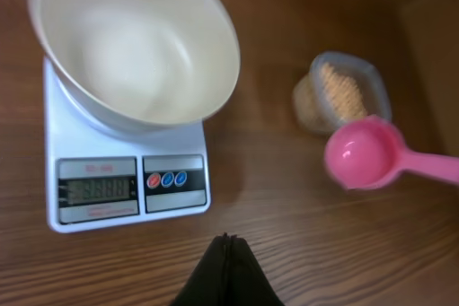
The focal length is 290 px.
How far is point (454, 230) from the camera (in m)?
0.643
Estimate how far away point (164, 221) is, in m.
0.301
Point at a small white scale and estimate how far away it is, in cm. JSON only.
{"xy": [127, 179], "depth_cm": 27.4}
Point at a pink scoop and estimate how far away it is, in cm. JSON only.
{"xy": [369, 155], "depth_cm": 30.5}
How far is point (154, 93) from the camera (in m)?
0.294
